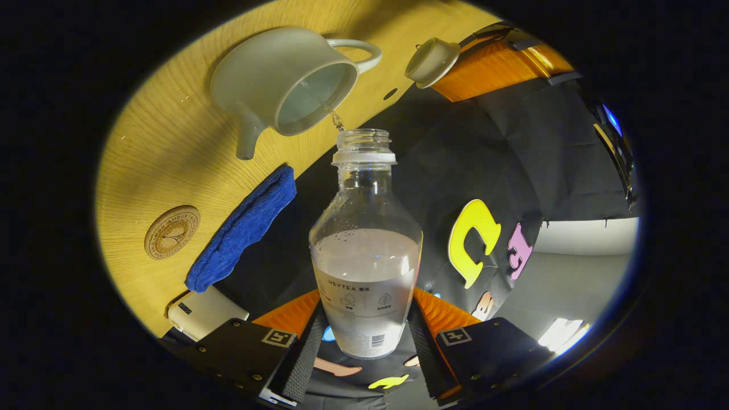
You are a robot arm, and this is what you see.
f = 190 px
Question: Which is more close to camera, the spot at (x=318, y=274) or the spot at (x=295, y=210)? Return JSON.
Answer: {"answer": "spot at (x=318, y=274)"}

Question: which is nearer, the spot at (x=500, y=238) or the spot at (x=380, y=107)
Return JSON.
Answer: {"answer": "spot at (x=380, y=107)"}

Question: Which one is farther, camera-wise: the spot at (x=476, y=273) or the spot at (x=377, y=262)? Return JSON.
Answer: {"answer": "spot at (x=476, y=273)"}

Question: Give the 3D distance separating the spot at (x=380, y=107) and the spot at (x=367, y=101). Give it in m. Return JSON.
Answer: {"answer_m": 0.127}

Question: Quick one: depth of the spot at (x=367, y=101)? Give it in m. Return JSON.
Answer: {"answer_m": 0.385}

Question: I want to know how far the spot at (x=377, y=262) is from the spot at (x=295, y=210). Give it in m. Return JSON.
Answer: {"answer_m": 0.372}

